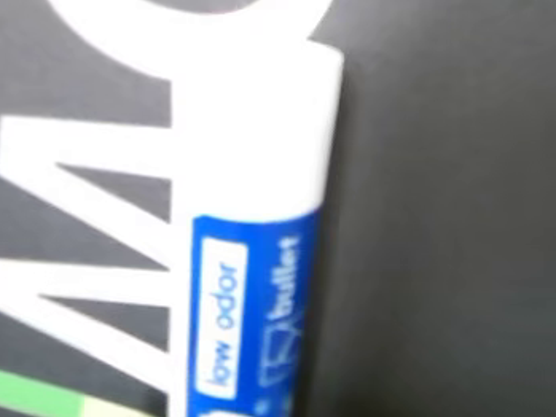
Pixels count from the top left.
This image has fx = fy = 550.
Q1. Does point (502, 13) lie beyond 0.1 m of the camera?
[1] No [2] Yes
A1. [1] No

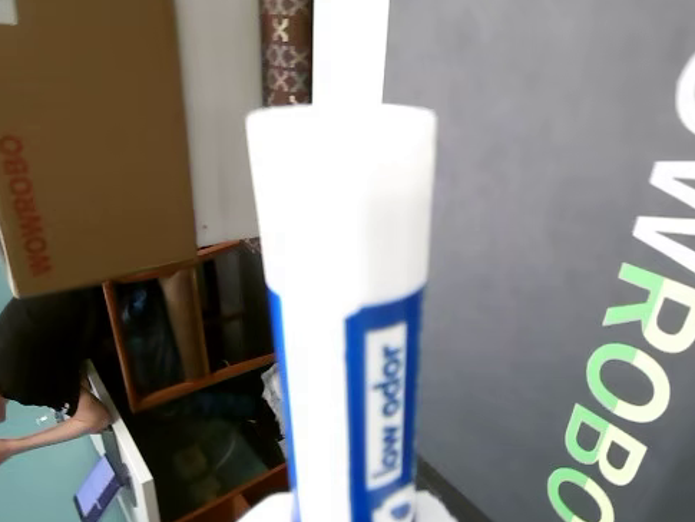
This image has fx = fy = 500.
Q2. Does point (426, 413) lie beyond 0.8 m of the camera?
[1] No [2] Yes
A2. [1] No

